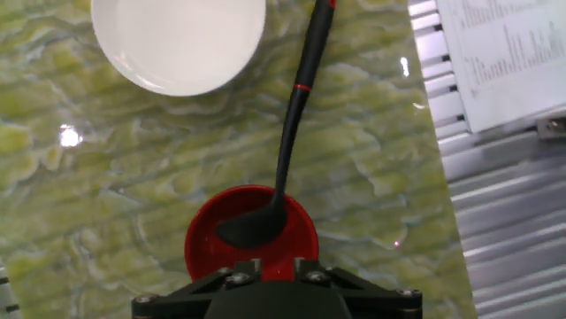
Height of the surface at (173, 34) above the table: 2.4 centimeters
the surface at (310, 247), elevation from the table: 4.6 centimeters
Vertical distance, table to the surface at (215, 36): 2.5 centimeters
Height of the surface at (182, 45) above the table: 2.5 centimeters
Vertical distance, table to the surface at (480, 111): 0.0 centimeters
